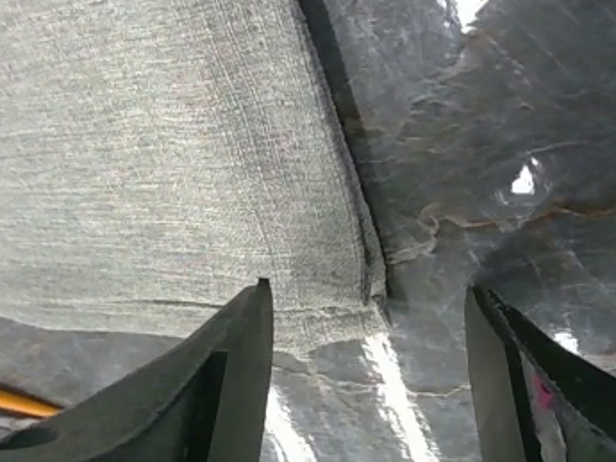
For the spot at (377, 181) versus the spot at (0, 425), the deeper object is the spot at (0, 425).
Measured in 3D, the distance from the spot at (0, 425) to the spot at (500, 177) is 28.2cm.
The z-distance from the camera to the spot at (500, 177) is 13.0cm.
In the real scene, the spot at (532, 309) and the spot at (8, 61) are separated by 14.0cm, point to point.
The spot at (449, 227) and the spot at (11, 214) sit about 13.7cm from each other.
